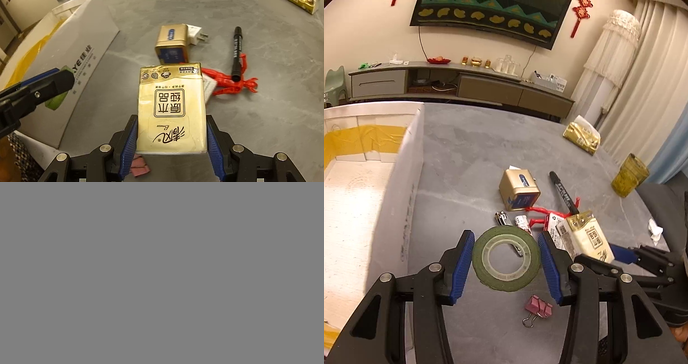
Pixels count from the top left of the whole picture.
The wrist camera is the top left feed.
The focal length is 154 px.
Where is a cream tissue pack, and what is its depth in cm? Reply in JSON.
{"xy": [172, 102], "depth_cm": 12.1}
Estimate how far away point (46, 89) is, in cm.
9.3
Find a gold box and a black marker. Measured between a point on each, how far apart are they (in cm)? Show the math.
Gold box: at (172, 45), depth: about 22.0 cm
Black marker: at (236, 52), depth: about 21.7 cm
Offset across the image: about 9.9 cm
Depth offset = 22.0 - 21.7 = 0.3 cm
Straight-line distance = sqrt(offset across the image^2 + depth offset^2) = sqrt(9.9^2 + 0.3^2) = 9.9 cm
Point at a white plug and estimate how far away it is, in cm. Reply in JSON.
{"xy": [197, 36], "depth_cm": 26.8}
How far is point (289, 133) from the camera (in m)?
0.149
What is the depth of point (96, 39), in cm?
29.6
